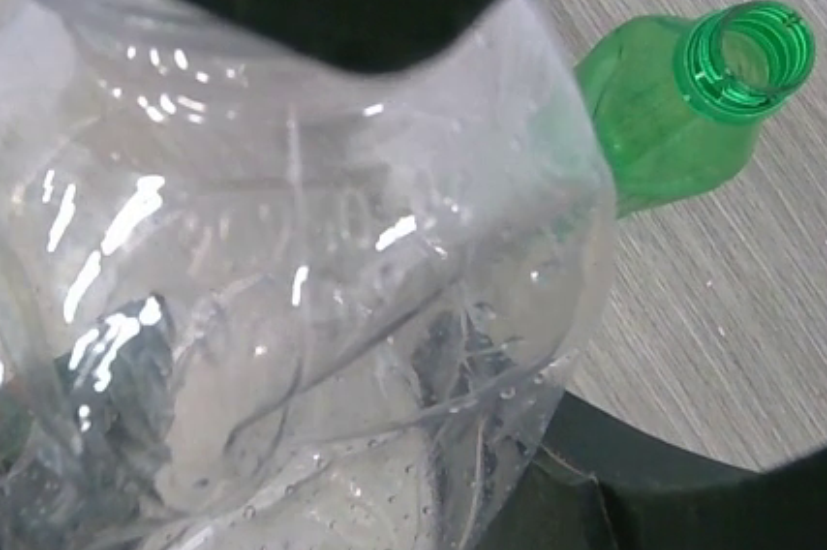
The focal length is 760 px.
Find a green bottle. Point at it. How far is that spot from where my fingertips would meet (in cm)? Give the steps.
Where the fingertips would meet: at (290, 317), depth ≈ 14.9 cm
Green bottle: at (678, 91), depth ≈ 20.7 cm
Forward = object depth − fingertip depth = 20.7 − 14.9 = 5.8 cm
Right of the fingertips ≈ 10.5 cm
Down from the fingertips ≈ -5.5 cm
Distance = √(forward² + right² + down²) = √(5.8² + 10.5² + (-5.5)²) = 13.2 cm
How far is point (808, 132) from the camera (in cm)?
34.4
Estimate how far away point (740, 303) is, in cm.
33.7
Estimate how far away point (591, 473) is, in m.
0.067
